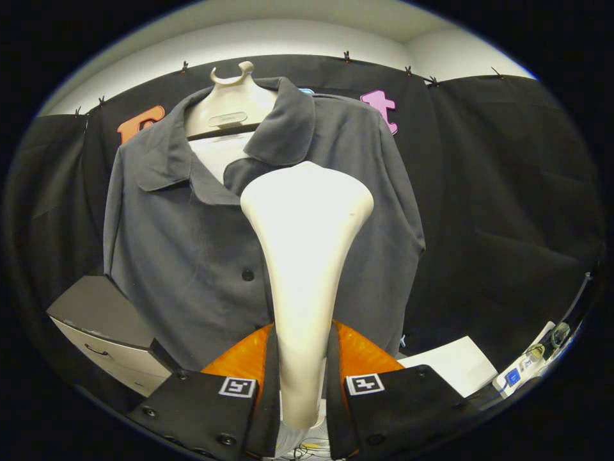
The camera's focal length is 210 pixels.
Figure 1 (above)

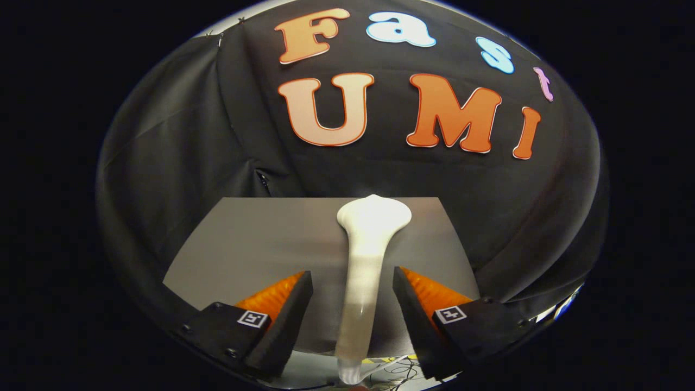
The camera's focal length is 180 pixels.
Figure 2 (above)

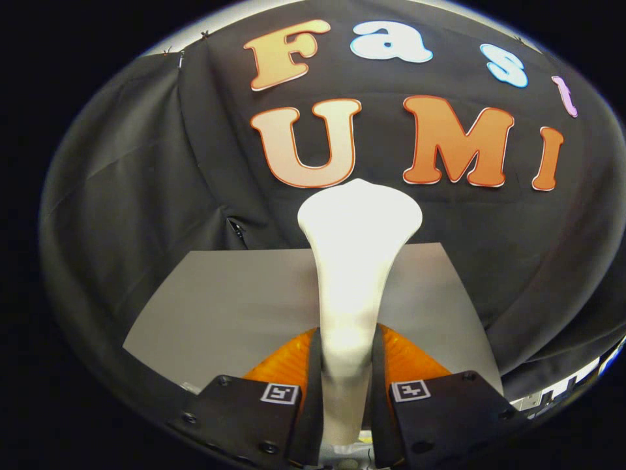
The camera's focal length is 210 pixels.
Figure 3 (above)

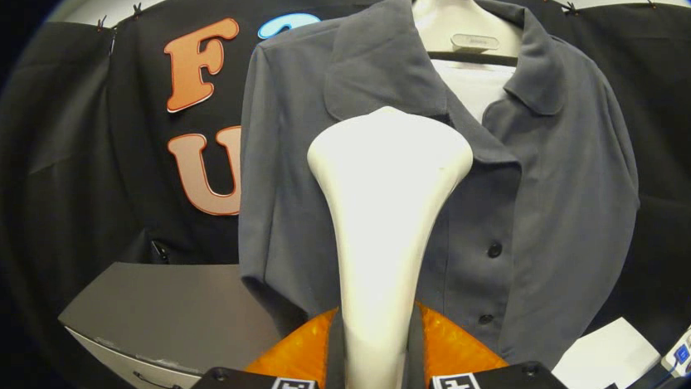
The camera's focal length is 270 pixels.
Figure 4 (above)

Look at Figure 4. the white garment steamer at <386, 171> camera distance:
13.2 centimeters
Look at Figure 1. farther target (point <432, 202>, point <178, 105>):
point <432, 202>
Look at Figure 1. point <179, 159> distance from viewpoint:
20.9 centimeters
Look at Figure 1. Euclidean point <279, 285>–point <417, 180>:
112.1 centimeters
